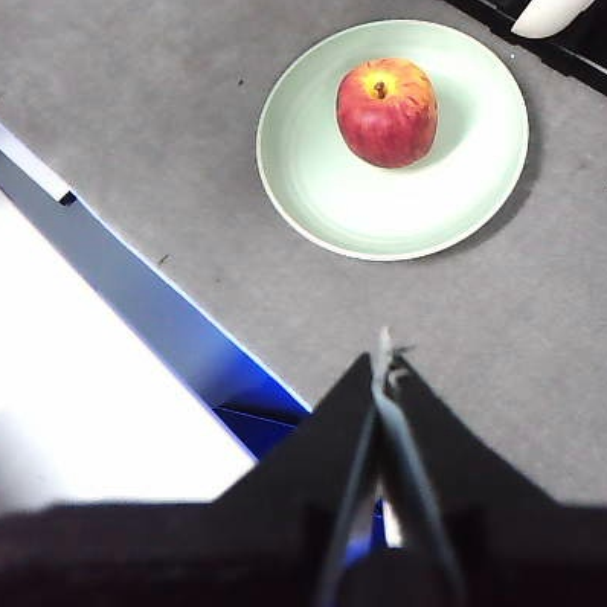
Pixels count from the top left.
What distance separates the apple at 386,96 from the camera?
1. 340.7 centimeters
2. 89.4 centimeters
3. 174.5 centimeters
4. 45.8 centimeters
Answer: 4. 45.8 centimeters
Judging by the image, how wide do you think the green plate at 359,209 is?
1. 42.5 centimeters
2. 19.7 centimeters
3. 4.2 centimeters
4. 9.1 centimeters
Answer: 2. 19.7 centimeters
Planning a pinch grasp on the apple at 386,96: how wide is it?
1. 6.8 centimeters
2. 3.3 centimeters
3. 28.6 centimeters
4. 13.9 centimeters
Answer: 1. 6.8 centimeters
Please give distance of the green plate at 359,209 from the apple at 386,96.
1. 8.8 centimeters
2. 4.5 centimeters
Answer: 1. 8.8 centimeters
